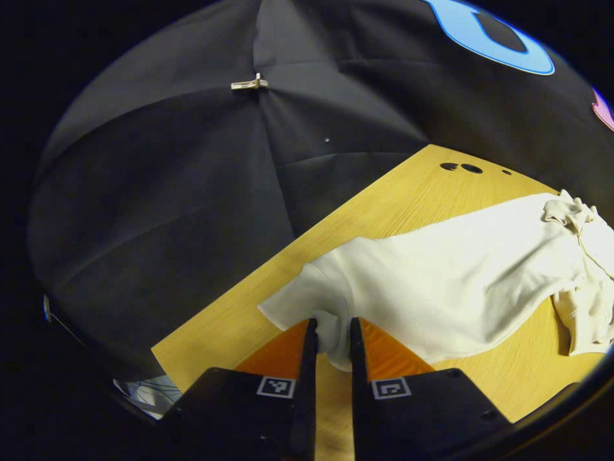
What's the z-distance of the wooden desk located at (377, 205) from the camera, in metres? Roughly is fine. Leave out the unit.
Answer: 0.27
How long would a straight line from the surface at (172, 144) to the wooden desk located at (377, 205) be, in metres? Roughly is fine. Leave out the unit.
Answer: 0.47
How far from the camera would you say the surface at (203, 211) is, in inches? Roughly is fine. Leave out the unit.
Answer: 19
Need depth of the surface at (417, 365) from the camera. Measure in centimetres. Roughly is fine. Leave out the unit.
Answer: 7
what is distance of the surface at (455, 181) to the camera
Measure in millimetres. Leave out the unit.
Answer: 297
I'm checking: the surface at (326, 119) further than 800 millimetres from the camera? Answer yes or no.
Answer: no
